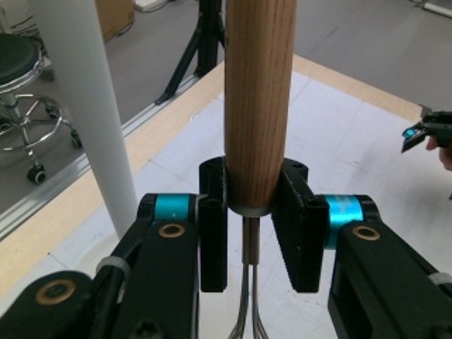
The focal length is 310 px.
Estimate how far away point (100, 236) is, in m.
0.406
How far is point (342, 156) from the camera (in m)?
0.560
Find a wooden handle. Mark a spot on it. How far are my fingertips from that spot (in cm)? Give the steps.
Where the fingertips would meet: pixel (249, 187), depth ≈ 11.2 cm
Wooden handle: pixel (260, 99), depth ≈ 8.5 cm
Forward = object depth - fingertip depth = 8.5 - 11.2 = -2.7 cm
Right of the fingertips ≈ 0.0 cm
Down from the fingertips ≈ -2.6 cm
Total distance = sqrt(forward^2 + right^2 + down^2) = sqrt((-2.7)^2 + 0.0^2 + (-2.6)^2) = 3.7 cm
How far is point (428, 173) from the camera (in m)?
0.556
